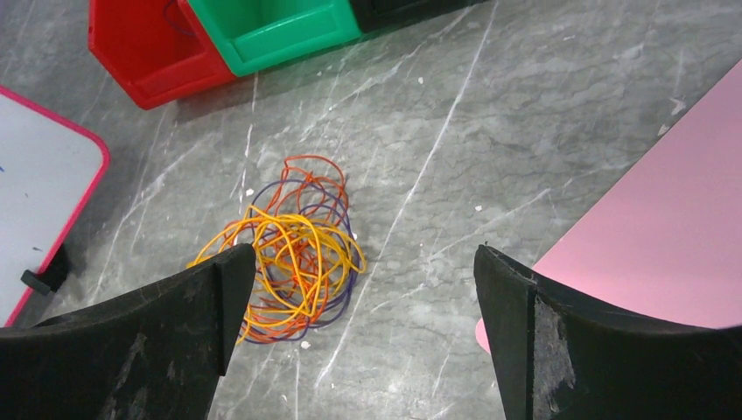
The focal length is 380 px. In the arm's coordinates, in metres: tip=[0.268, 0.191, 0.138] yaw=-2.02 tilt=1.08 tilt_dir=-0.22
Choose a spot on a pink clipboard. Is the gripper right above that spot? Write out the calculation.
Pink clipboard: pixel (647, 255)
Spot straight below the gripper: (443, 262)
Error right in the picture ≈ 0.123 m
Error up in the picture ≈ 0.004 m
Picture right, in the arm's axes = (cos(yaw), sin(yaw)) = (cos(-2.02), sin(-2.02)) = (-0.434, -0.901)
Picture up, in the arm's axes = (-sin(yaw), cos(yaw)) = (0.901, -0.434)
Move = error right · picture right + error up · picture up = 0.123 · (-0.434, -0.901) + 0.004 · (0.901, -0.434) = (-0.050, -0.113) m
New position = tip + move = (0.268, 0.191) + (-0.050, -0.113) = (0.218, 0.078) m
Length of the move = √((-0.050)² + (-0.113)²) = 0.124 m
Lined up (within 0.02 m)? 0.124 ≥ 0.02, so no
